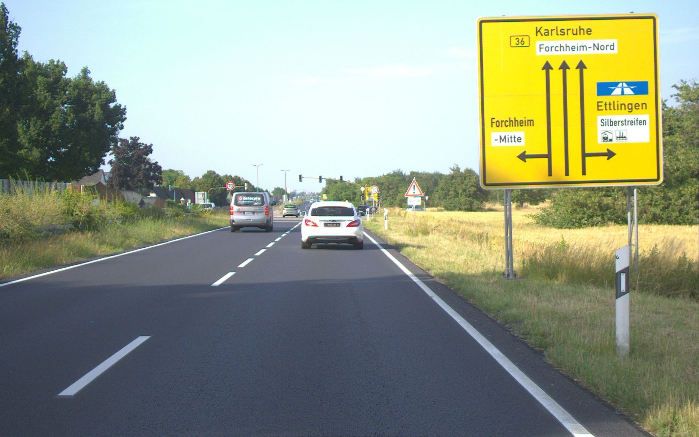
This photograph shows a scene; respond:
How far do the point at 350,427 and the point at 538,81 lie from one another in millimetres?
16344

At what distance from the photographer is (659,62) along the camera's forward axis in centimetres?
2378

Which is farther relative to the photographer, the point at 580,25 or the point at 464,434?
the point at 580,25

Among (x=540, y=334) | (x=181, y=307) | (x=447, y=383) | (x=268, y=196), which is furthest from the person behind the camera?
(x=268, y=196)

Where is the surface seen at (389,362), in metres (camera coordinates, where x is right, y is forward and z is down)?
(0.39, 11.43, 1.36)

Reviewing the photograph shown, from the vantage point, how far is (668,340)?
1311 cm

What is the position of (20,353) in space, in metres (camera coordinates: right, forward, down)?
(-3.15, 12.02, 1.33)

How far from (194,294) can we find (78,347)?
6.71 meters

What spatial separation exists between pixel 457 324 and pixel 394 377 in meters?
4.43

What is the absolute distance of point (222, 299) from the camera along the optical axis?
1848 cm

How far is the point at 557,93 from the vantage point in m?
23.8

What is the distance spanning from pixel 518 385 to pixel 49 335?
228 inches

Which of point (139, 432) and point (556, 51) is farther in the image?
point (556, 51)

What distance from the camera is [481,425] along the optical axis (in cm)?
844

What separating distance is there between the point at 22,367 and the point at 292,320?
4.73 metres

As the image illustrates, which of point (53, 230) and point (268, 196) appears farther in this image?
point (268, 196)

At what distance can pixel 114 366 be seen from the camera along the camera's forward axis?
437 inches

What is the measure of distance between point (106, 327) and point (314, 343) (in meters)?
2.99

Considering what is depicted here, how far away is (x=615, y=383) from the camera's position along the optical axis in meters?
9.78

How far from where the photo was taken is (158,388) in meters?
10.1

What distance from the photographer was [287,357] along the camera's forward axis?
466 inches

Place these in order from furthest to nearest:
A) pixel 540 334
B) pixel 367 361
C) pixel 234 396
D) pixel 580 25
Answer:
pixel 580 25, pixel 540 334, pixel 367 361, pixel 234 396

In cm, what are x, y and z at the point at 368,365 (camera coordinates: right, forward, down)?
(19, 1140, 137)
